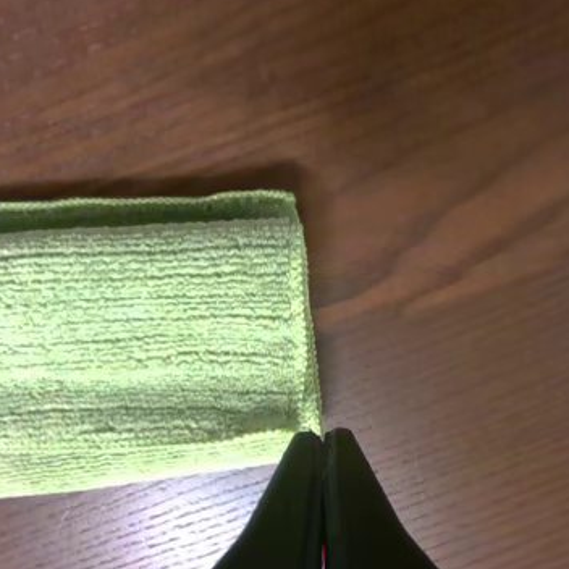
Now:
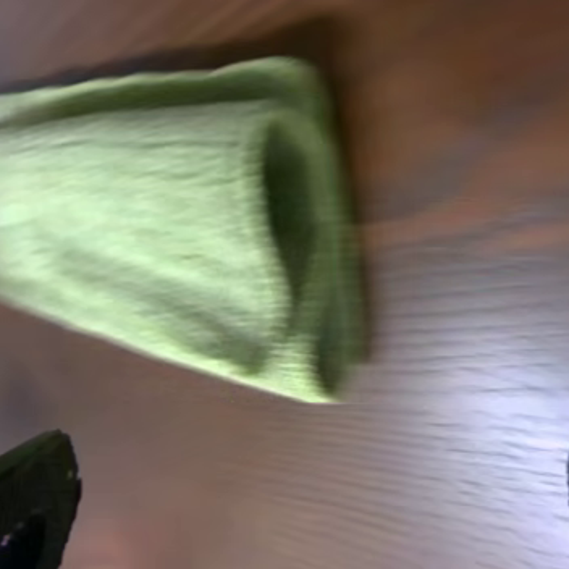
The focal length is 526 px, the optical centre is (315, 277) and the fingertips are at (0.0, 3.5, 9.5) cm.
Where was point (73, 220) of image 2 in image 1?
out of view
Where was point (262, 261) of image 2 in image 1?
[295, 335]
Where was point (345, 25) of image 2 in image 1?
[304, 170]
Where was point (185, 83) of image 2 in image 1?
[172, 205]
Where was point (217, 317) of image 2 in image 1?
[220, 404]
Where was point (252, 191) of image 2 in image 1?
[299, 279]
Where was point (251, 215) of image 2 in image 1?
[293, 299]
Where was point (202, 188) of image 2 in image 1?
[242, 283]
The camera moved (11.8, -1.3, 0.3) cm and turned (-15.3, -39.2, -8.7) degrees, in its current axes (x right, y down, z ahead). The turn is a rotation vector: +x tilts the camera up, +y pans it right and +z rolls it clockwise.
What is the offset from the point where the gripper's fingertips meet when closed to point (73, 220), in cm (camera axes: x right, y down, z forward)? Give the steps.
In image 1: out of view, so can't triangulate
Depth ≈ 21.7 cm
Right of the camera = (x − centre x) × depth / focal length = (73 − 315) × 21.7 / 526 = -10.0 cm
Down from the camera = (y − centre y) × depth / focal length = (220 − 277) × 21.7 / 526 = -2.4 cm
Offset = (right, down, depth) − fingertips = (-10.0, -2.4, 21.7) − (0.0, 3.5, 9.5) = (-10.0, -5.9, 12.2) cm
Between the fingers? no
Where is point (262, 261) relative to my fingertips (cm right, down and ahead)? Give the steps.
In image 1: (295, 335)
Lens distortion: small
With the camera's turn undone = (295, 335) rotated by (15.3, 39.2, 8.7) degrees = (715, 213)
Disparity in x = 715 − 262 = 453 px
Pixels from centre = 715 − 315 = 400 px
Depth = (focal length × move right − pixels from centre × move ahead) / disparity = (526 × 11.8 − 400 × 0.3) / 453 = (6206.8 − 120) / 453 = 6086.8 / 453 = 13.4 cm
Right of the camera = (x − centre x) × depth / focal length = (262 − 315) × 13.4 / 526 = -1.4 cm
Down from the camera = (y − centre y) × depth / focal length = (261 − 277) × 13.4 / 526 = -0.4 cm
Offset = (right, down, depth) − fingertips = (-1.4, -0.4, 13.4) − (0.0, 3.5, 9.5) = (-1.4, -3.9, 3.9) cm
Between the fingers? no
